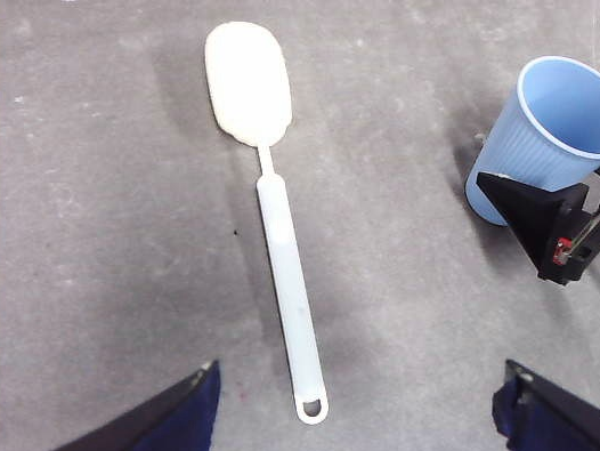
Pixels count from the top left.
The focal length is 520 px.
side offset the cup: 14.9 cm right
Aim at the cup image vertical direction: up
